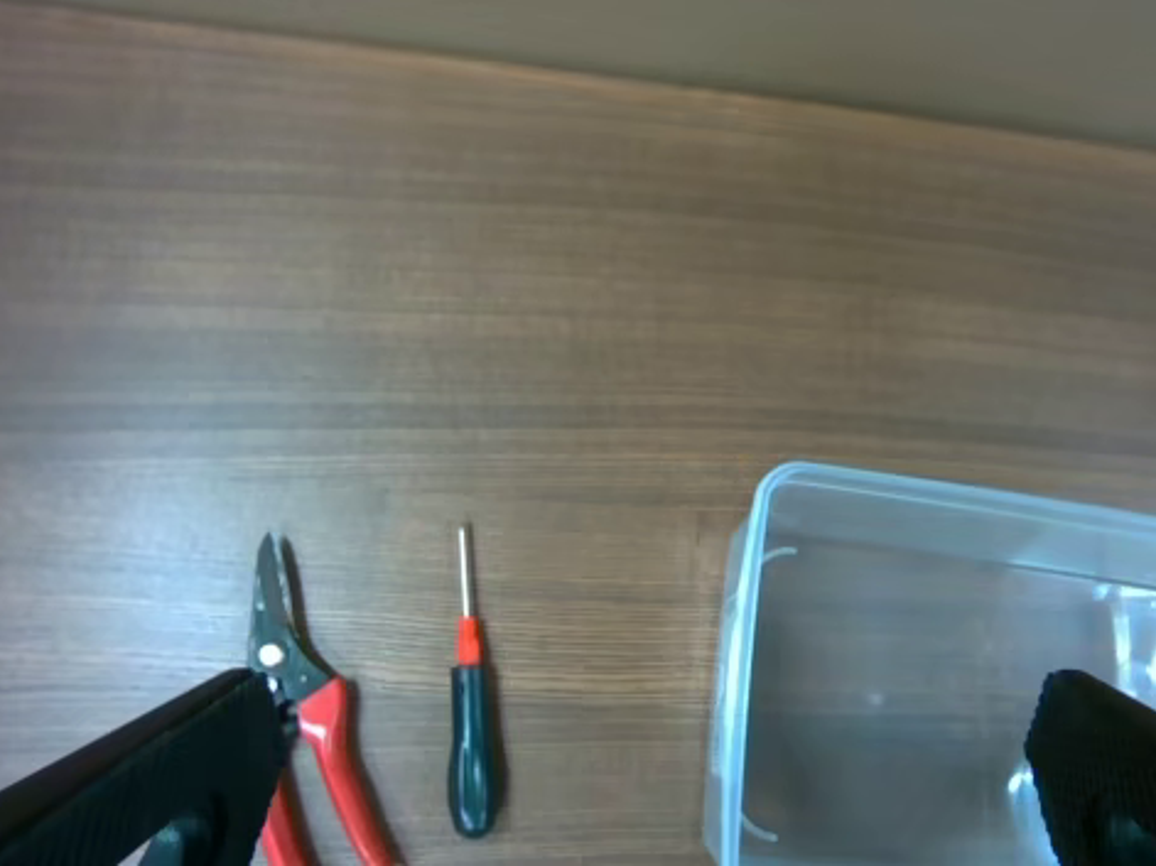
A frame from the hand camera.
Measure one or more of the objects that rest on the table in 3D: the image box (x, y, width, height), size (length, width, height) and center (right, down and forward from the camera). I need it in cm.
black and red screwdriver: [449, 523, 52, 316]; [14.4, 2.0, 1.7]; [-5.1, 11.7, 39.5] cm

